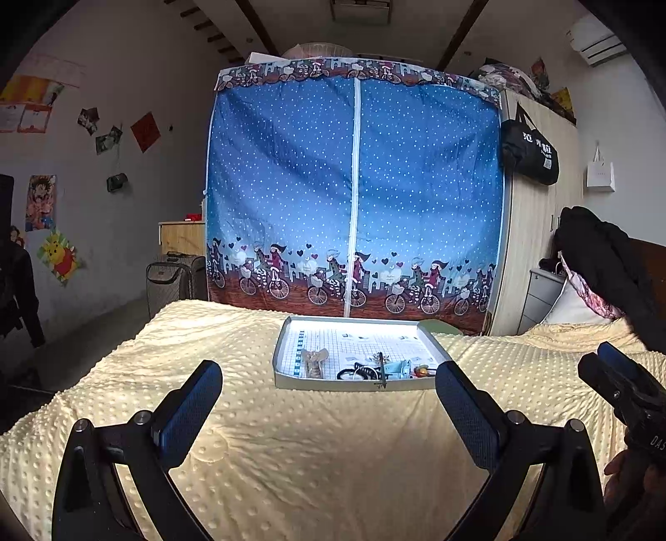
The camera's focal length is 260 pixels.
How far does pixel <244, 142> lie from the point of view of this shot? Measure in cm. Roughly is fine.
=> Somewhere near 109 cm.
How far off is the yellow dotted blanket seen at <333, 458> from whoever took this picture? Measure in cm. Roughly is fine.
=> It's roughly 27 cm from the lens.
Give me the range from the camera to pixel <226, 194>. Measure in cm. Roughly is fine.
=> Roughly 115 cm from the viewpoint.
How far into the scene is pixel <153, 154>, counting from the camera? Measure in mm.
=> 1851 mm.
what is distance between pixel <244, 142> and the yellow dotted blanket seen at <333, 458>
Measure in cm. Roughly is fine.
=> Roughly 133 cm.
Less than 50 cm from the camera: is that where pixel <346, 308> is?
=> no
